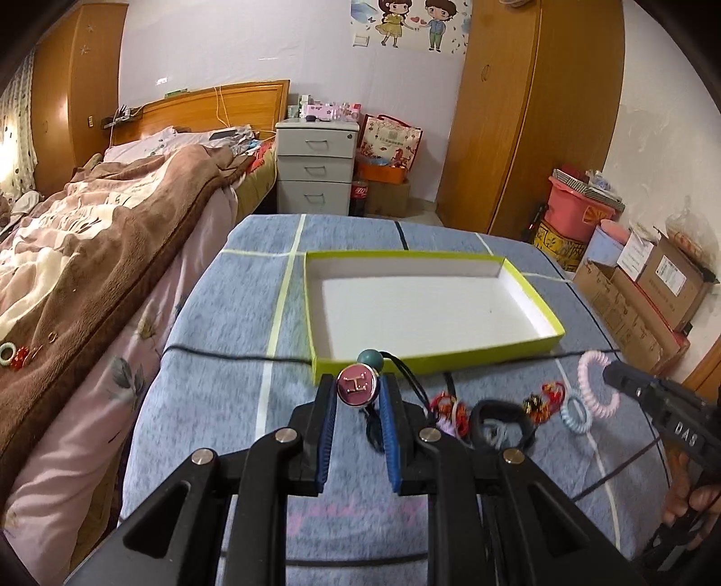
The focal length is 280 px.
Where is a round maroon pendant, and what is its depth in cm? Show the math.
Location: (356, 385)
Opposite edges: (357, 363), (357, 407)
Span in pixels = 407 - 363 = 44 px
Physical span ≈ 2.0 cm
Depth = focal length * physical span / span in pixels = 280 * 2.0 / 44 = 12.7 cm
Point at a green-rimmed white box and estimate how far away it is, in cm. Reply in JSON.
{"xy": [441, 312], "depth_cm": 29.7}
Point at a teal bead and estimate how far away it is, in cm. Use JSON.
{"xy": [369, 357], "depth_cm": 13.5}
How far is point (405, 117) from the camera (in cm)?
142.6
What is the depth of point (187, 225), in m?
0.543
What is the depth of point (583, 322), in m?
0.320
